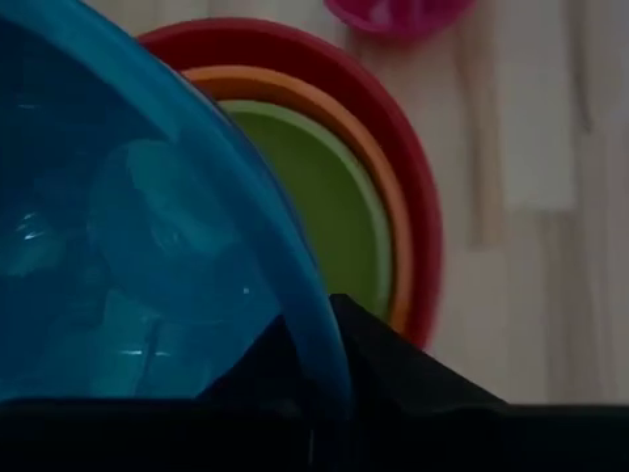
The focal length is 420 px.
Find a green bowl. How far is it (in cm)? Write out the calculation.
Location: (325, 181)
Edge pixels: (274, 105), (388, 302)
Apparent span = sqrt((388 - 274)^2 + (302 - 105)^2) = 228 px
Actual span ≈ 12.0 cm
Depth = focal length * actual span / apparent span = 420 * 12.0 / 228 = 22.1 cm
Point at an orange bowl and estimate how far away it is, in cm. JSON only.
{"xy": [229, 83], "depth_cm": 23.7}
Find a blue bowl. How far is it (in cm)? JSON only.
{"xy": [84, 260], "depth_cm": 14.8}
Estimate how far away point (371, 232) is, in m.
0.21
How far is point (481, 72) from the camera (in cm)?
29.9
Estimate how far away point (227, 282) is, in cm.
13.3
